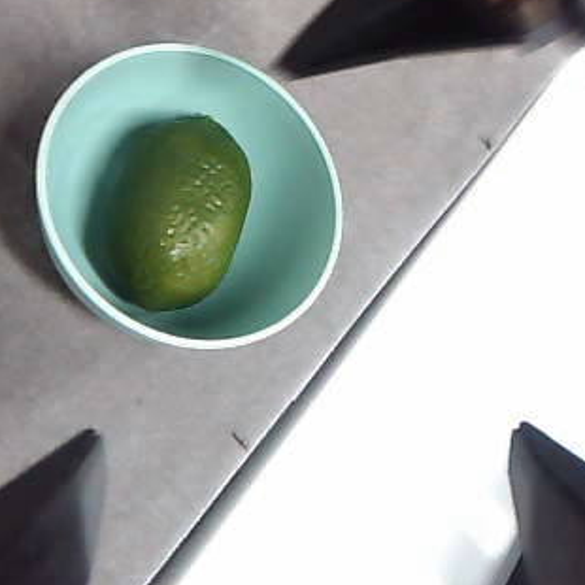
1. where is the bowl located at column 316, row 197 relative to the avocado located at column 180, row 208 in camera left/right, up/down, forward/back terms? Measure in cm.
Right: 5.1 centimetres / up: 0.6 centimetres / forward: 3.4 centimetres.
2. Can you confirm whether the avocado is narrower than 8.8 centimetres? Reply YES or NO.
YES.
